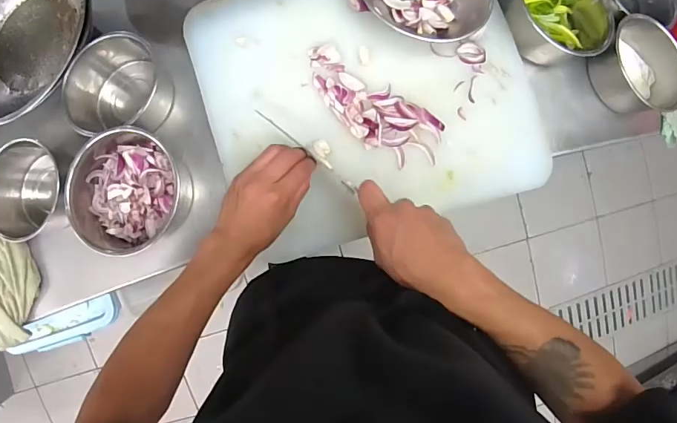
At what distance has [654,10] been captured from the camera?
551mm

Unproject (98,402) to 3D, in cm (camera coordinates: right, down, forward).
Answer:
(-20.4, 15.4, 32.5)

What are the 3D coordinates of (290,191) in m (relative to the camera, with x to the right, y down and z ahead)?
(-0.049, -0.021, 0.465)

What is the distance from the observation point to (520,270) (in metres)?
1.424

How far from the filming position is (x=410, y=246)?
1.361ft

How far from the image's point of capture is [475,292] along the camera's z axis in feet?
1.267

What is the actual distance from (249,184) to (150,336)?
0.574 ft

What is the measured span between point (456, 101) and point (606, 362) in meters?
0.342

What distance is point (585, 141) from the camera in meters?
0.595

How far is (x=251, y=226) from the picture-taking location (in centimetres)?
45.4

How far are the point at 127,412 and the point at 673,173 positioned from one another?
1.931m

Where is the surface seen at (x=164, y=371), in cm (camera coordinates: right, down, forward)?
(-16.1, 14.2, 38.1)

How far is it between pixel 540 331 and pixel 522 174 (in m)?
0.238

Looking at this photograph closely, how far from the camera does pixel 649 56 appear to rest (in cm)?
56.3

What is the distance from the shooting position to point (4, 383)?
1.197 m

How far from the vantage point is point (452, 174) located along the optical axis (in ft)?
1.770
